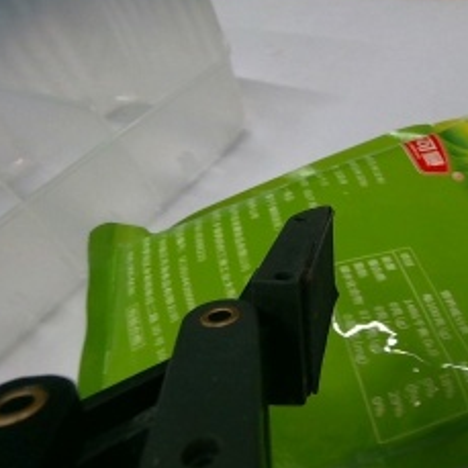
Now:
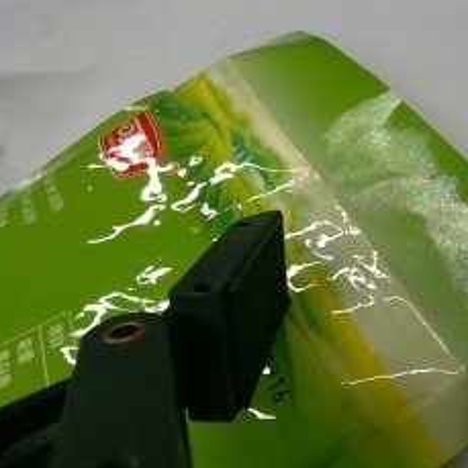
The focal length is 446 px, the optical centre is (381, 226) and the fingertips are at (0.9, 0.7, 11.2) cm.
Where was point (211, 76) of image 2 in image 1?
out of view
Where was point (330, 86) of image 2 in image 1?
out of view
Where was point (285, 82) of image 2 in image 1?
out of view
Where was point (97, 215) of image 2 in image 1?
[412, 193]
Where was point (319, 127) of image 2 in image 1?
out of view
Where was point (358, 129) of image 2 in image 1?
out of view
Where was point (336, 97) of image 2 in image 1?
out of view
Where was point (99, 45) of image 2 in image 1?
[325, 77]
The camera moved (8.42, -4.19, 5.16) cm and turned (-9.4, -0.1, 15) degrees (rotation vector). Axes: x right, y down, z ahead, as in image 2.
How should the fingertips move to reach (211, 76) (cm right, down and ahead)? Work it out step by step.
Same point in image 1: out of view, so can't triangulate
Depth ≈ 15.0 cm
Right of the camera = (x - centre x) × depth / focal length = (211 - 381) × 15.0 / 446 = -5.7 cm
Down from the camera = (y - centre y) × depth / focal length = (76 - 226) × 15.0 / 446 = -5.0 cm
Offset = (right, down, depth) - fingertips = (-5.7, -5.0, 15.0) - (0.9, 0.7, 11.2) = (-6.6, -5.7, 3.8) cm
Between the fingers? no
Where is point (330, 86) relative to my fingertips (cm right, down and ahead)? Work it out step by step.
Same point in image 1: out of view, so can't triangulate
Depth ≈ 13.9 cm
Right of the camera = (x - centre x) × depth / focal length = (330 - 381) × 13.9 / 446 = -1.6 cm
Down from the camera = (y - centre y) × depth / focal length = (86 - 226) × 13.9 / 446 = -4.4 cm
Offset = (right, down, depth) - fingertips = (-1.6, -4.4, 13.9) - (0.9, 0.7, 11.2) = (-2.5, -5.1, 2.7) cm
Between the fingers? no
